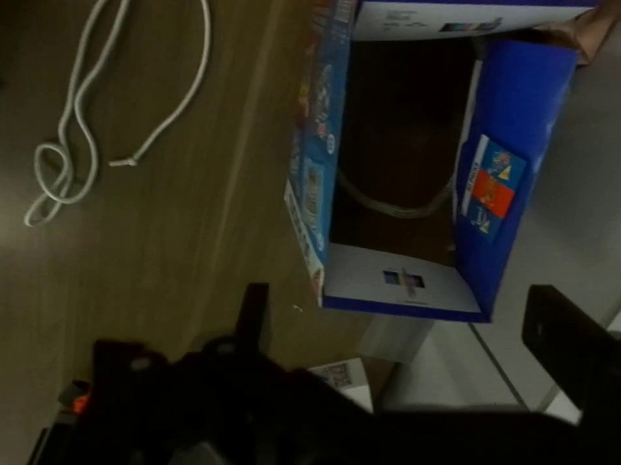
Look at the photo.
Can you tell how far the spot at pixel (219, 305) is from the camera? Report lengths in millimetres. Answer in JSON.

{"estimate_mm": 680}

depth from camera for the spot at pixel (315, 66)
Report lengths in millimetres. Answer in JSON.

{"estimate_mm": 414}

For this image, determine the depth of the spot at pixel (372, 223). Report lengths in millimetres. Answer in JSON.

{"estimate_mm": 626}

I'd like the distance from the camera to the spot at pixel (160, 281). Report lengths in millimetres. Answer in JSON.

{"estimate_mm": 646}

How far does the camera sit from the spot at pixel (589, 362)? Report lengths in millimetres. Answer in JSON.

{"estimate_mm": 125}

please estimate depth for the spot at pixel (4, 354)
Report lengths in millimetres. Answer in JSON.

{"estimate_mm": 676}

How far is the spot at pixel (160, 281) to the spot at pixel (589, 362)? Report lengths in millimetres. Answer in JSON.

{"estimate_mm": 591}

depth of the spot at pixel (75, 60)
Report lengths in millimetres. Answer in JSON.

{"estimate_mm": 501}

